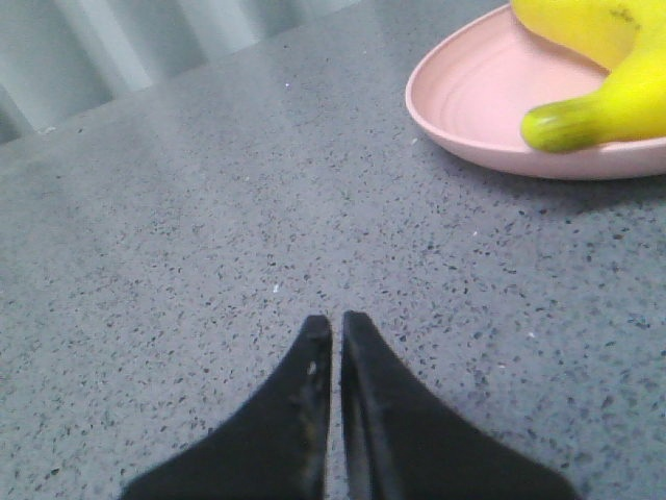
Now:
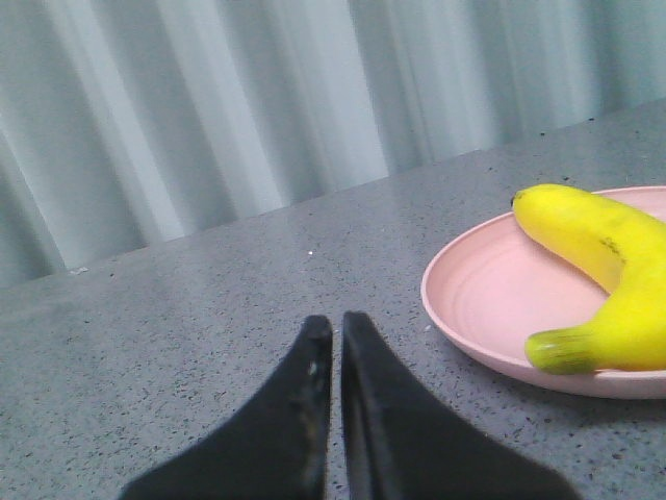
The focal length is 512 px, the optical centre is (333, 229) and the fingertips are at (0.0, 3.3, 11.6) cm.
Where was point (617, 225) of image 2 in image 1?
out of view
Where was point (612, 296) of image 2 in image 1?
[622, 64]
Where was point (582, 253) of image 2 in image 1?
[587, 33]
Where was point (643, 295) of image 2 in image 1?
[662, 54]
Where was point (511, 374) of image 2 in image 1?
[504, 168]
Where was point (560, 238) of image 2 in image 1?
[563, 20]
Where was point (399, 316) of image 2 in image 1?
[383, 133]
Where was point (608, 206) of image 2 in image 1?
out of view
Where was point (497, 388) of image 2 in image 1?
[489, 187]
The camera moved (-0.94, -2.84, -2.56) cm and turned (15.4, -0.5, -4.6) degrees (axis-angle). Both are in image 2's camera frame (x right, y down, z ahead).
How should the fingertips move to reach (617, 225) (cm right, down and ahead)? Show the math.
Match in image 1: out of view, so can't triangulate
Depth by eye ≈ 27.0 cm
Right of the camera ≈ 14.8 cm
Down from the camera ≈ -0.2 cm
Offset = (right, down, depth) − fingertips = (14.8, -0.2, 27.0) − (0.0, 3.3, 11.6) = (14.8, -3.5, 15.4) cm
Would the fingertips close on that exact spot? no
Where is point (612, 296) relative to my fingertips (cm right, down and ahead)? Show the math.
Match in image 1: (622, 64)
Lens distortion: small
Without the rotation = (622, 64) rotated by (-15.4, 0.5, 4.6) degrees = (622, 229)
Parallax in y = 229 − 296 = -67 px
Pixels from centre = 229 − 229 = 0 px
Depth = (focal length × move down − pixels from centre × move ahead) / parallax = (512 × (-2.84) − 0 × (-2.56)) / (-67) = (-1454.08 − 0) / (-67) = -1454.08 / (-67) = 21.7 cm
Right of the camera ≈ 11.7 cm
Down from the camera ≈ 2.8 cm
Offset = (right, down, depth) − fingertips = (11.7, 2.8, 21.7) − (0.0, 3.3, 11.6) = (11.7, -0.5, 10.1) cm
Would the fingertips close on that exact spot? no
